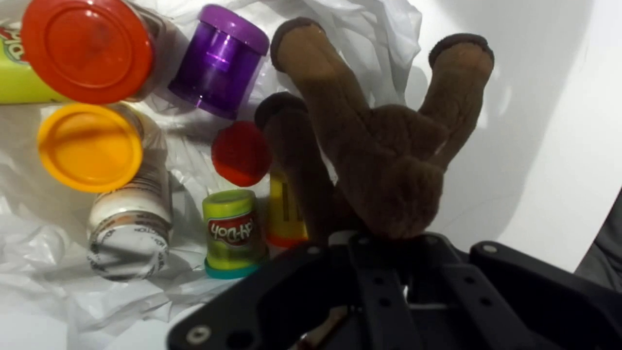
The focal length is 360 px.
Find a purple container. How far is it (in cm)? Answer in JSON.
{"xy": [218, 68], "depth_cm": 21.5}
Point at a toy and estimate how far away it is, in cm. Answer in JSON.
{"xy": [350, 126], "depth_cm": 13.1}
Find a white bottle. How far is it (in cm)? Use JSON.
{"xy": [129, 243], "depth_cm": 19.2}
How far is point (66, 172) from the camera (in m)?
0.20
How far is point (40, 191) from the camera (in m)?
0.20
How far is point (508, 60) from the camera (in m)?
0.32
